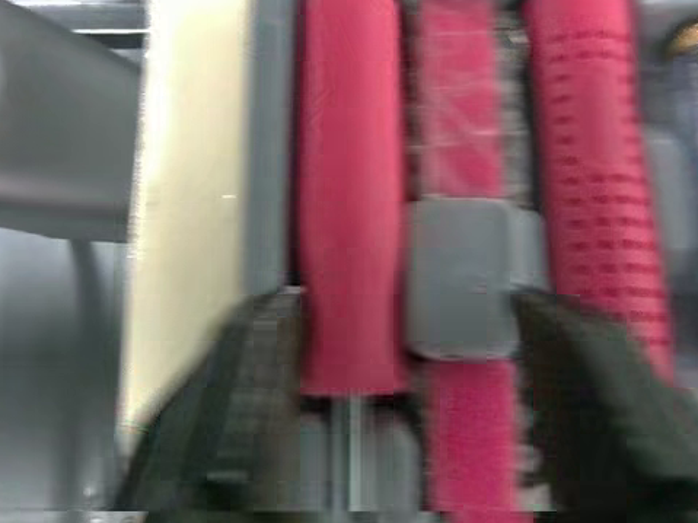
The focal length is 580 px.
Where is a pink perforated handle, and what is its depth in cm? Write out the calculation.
Position in the image: (351, 197)
Endpoints: (297, 185), (402, 184)
Apparent span = sqrt((402 - 297)**2 + (185 - 184)**2) = 105 px
Real span ~ 1.9 cm
Distance from the camera = focal length * real span / apparent span = 580 * 1.9 / 105 = 10.5 cm
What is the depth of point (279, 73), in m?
0.108
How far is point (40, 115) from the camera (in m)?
0.227
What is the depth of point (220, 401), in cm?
6.8
